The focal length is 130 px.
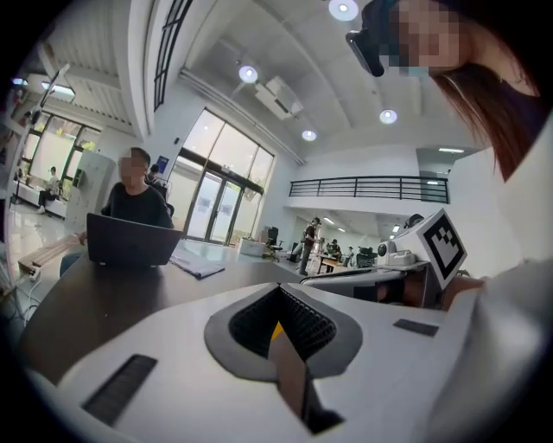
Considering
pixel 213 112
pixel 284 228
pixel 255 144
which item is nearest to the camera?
pixel 213 112

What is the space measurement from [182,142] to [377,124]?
647.6 centimetres

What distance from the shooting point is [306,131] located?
14.006ft

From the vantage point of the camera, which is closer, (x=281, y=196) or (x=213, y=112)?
(x=213, y=112)

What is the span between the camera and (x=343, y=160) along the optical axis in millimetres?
4521

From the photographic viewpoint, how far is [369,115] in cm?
331.1

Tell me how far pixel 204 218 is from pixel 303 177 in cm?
439.0

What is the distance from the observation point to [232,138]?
13.617 ft

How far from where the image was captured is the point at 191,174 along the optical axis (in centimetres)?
342.7

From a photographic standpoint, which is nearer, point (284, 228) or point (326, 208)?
point (326, 208)

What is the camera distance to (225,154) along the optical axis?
405.4cm

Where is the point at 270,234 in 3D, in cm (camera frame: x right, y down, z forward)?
(-27.2, 51.0, 451.6)

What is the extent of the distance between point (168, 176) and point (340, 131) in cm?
628.8

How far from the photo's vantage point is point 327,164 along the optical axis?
195.49 inches

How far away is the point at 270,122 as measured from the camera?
4500 millimetres

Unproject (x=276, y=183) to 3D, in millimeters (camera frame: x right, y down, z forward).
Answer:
(-38, -1546, 5408)

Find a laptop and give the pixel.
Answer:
[130,240]

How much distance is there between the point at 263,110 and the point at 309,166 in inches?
120.25
